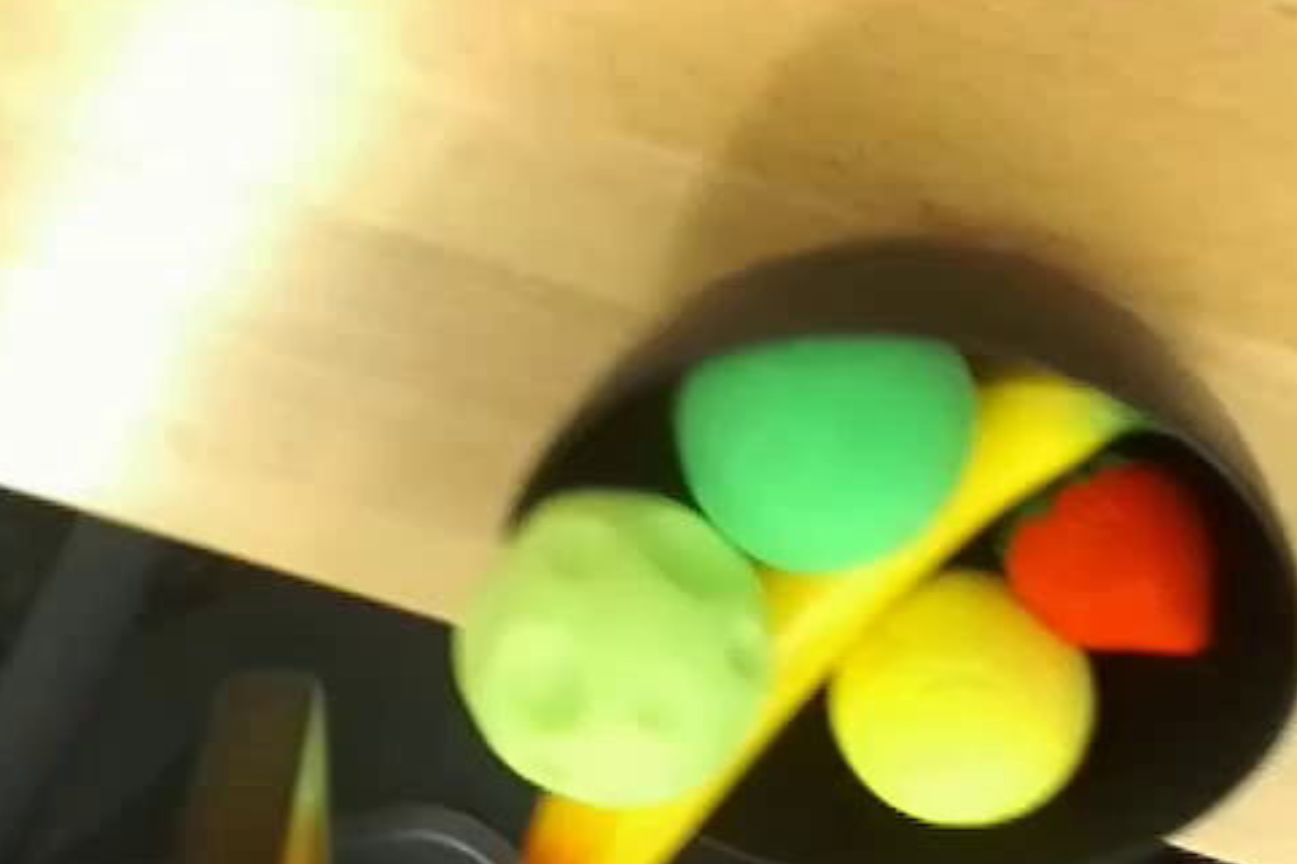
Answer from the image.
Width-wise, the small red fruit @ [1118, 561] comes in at 2 in.
